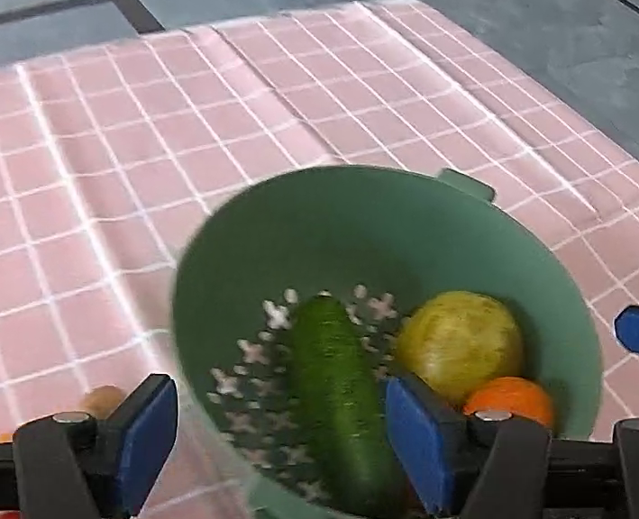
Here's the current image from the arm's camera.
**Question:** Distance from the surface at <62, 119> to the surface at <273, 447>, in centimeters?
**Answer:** approximately 29.4 centimeters

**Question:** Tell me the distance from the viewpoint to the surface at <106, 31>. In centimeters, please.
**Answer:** approximately 132.5 centimeters

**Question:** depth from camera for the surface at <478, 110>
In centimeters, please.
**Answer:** approximately 55.7 centimeters

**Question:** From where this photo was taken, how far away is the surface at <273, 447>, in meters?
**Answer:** approximately 0.314 meters

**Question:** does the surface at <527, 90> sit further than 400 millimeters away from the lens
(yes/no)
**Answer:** yes

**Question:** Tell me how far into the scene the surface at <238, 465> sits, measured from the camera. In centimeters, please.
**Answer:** approximately 22.4 centimeters

